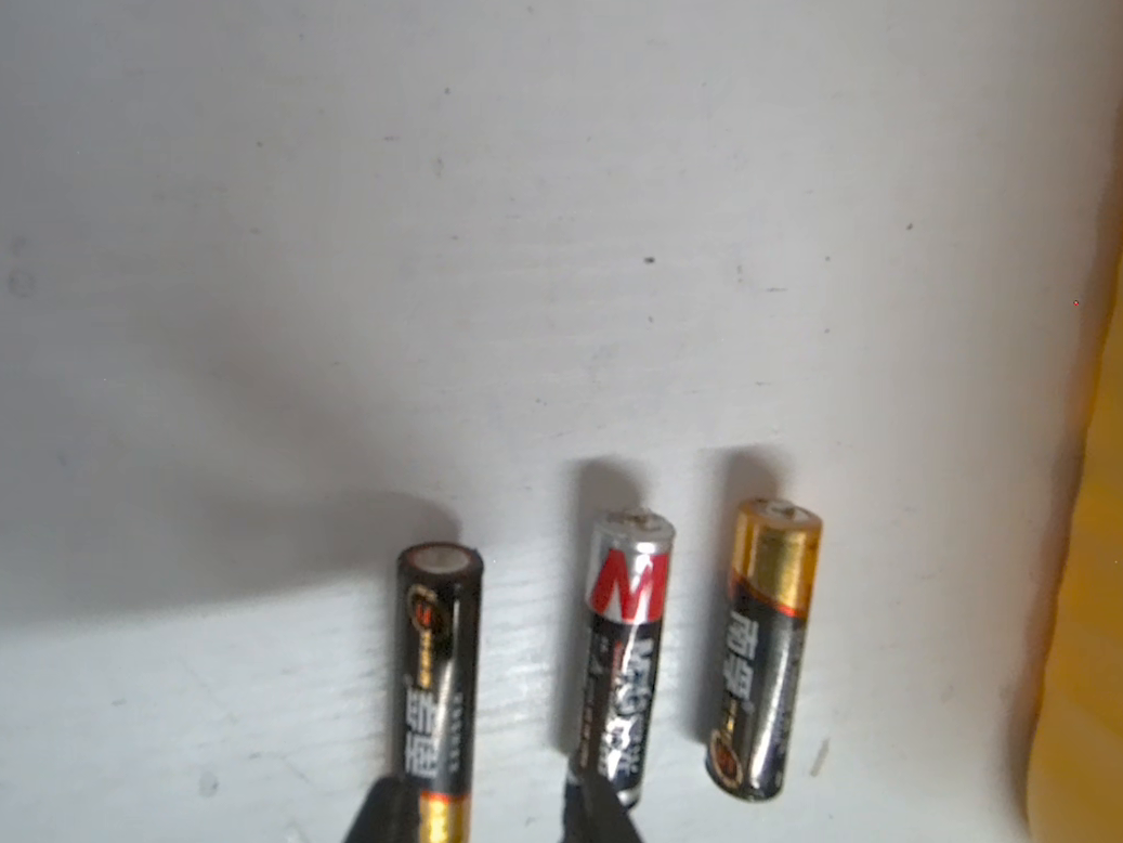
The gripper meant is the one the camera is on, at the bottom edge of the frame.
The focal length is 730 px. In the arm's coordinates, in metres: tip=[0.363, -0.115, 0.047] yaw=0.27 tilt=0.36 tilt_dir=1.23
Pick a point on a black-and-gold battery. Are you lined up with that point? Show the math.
Black-and-gold battery: at (441, 713)
Going straight down, the gripper lands at: (470, 710)
Error right in the picture ~ -0.004 m
Error up in the picture ~ 0.000 m
Picture right, in the arm's axes = (cos(yaw), sin(yaw)) = (cos(0.27), sin(0.27)) = (0.964, 0.267)
Picture up, in the arm's axes = (-sin(yaw), cos(yaw)) = (-0.267, 0.964)
Move = error right * picture right + error up * picture up = -0.004 * (0.964, 0.267) + 0.000 * (-0.267, 0.964) = (-0.004, -0.001) m
Goal = tip + move = (0.363, -0.115) + (-0.004, -0.001) = (0.359, -0.116) m
Distance to move = sqrt((-0.004)**2 + (-0.001)**2) = 0.004 m
Lined up (within 0.02 m)? 0.004 < 0.02, so yes
